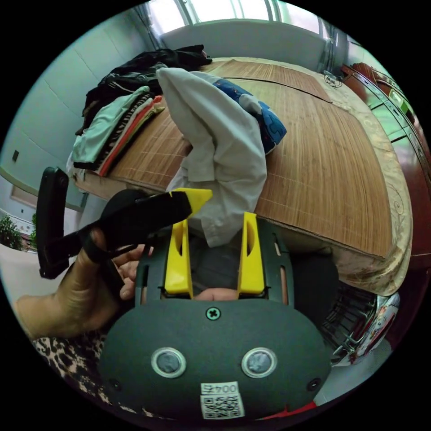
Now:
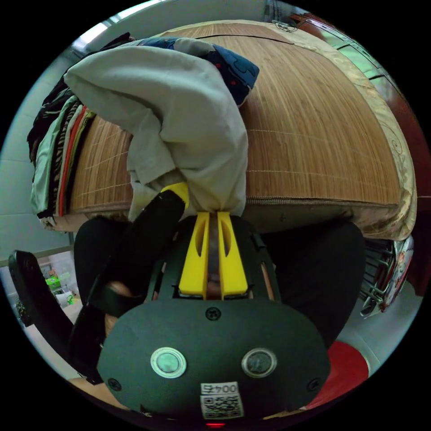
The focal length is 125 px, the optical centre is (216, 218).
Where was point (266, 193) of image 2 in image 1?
[265, 214]
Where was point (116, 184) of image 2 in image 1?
[165, 174]
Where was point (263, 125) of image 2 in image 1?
[277, 171]
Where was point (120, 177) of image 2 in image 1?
[170, 170]
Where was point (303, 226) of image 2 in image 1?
[289, 251]
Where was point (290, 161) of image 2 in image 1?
[287, 199]
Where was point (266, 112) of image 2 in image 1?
[282, 162]
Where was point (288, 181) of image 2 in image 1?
[282, 211]
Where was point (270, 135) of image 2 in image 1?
[279, 179]
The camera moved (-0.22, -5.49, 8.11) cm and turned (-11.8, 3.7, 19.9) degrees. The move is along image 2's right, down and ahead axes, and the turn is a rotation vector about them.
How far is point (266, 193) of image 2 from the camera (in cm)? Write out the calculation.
In image 1: (265, 214)
Lens distortion: small
With the camera's turn undone = (265, 214) rotated by (11.8, -3.7, -19.9) degrees = (249, 173)
Parallax in y = 173 − 193 = -20 px
Pixels from centre = 173 − 218 = -45 px
Depth = (focal length × move down − pixels from centre × move ahead) ÷ parallax = (125 × (-5.49) − (-45) × 8.11) ÷ (-20) = (-686.25 − (-364.95)) ÷ (-20) = -321.3 ÷ (-20) = 16.1 cm
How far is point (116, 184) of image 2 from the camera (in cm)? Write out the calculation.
In image 1: (165, 174)
Lens distortion: too large to triangulate
Estimated depth ≈ 19.6 cm
